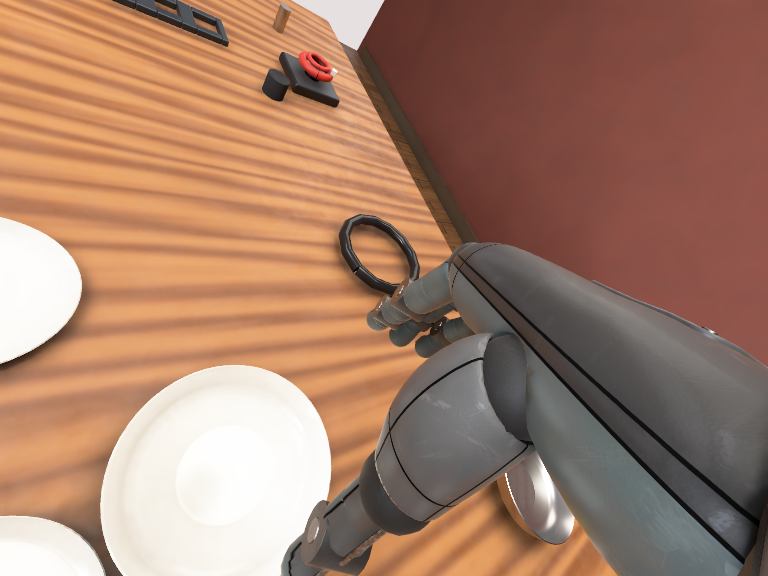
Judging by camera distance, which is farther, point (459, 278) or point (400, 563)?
point (400, 563)

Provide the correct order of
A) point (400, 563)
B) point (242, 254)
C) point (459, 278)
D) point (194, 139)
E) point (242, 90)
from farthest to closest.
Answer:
point (242, 90) → point (194, 139) → point (242, 254) → point (400, 563) → point (459, 278)

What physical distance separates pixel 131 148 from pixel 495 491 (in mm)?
818

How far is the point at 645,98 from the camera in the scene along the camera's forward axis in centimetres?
201.5

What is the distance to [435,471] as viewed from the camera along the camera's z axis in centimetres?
9.0

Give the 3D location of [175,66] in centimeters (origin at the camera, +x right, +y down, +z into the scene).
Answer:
(-41.5, -44.1, 69.4)

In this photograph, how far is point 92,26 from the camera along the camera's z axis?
2.042 feet

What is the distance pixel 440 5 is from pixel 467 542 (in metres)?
3.800

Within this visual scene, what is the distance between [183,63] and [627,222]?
2.343 meters

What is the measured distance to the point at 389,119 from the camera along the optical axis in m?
3.404

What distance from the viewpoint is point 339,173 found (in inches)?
32.79

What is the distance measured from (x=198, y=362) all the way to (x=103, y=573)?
205 mm

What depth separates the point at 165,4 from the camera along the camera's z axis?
77.4 cm

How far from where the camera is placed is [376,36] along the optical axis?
3.630m

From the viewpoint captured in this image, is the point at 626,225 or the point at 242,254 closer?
the point at 242,254

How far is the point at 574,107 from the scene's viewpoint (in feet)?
7.513

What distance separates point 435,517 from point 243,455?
0.376 meters

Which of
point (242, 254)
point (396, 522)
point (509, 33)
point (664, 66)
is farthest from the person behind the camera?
point (509, 33)

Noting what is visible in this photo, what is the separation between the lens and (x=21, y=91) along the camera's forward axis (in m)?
0.485

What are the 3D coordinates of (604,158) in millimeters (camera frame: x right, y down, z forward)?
(1379, -810, 2179)

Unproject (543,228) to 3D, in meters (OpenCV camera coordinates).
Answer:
(1.132, -0.422, 2.473)

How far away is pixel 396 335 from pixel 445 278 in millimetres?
95
